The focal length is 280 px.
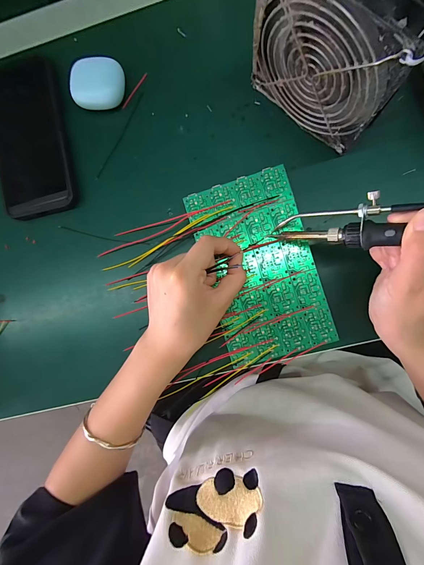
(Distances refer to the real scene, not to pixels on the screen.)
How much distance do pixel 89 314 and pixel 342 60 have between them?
30.8cm

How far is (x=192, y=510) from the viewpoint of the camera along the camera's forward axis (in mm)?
191

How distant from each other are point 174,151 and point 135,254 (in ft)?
0.380

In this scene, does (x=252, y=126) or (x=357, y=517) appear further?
(x=252, y=126)

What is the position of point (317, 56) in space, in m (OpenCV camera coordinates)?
(0.077, -0.165, 0.202)

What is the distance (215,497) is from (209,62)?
1.279 ft

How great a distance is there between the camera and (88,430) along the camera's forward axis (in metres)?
0.256

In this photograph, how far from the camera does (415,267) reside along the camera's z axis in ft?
0.601

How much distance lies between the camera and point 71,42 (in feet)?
0.993

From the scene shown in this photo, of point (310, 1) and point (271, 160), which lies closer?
point (310, 1)

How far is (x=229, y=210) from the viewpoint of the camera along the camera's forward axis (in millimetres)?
270

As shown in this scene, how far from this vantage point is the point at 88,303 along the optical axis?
0.973 feet

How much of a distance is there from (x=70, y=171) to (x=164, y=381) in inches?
9.38

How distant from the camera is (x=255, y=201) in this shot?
0.877 feet

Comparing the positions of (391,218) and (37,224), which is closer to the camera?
(391,218)

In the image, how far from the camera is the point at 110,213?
297mm

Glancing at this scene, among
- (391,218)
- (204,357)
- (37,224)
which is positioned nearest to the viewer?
(391,218)

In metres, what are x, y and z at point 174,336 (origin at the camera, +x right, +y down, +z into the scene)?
(-0.031, 0.046, 0.233)

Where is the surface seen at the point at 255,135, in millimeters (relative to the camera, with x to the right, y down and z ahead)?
(45, -151, 283)

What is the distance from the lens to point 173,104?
0.956 ft

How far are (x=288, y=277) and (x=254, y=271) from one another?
0.033 metres

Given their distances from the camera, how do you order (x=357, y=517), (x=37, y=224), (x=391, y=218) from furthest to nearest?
(x=37, y=224) → (x=391, y=218) → (x=357, y=517)

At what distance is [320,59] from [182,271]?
186mm
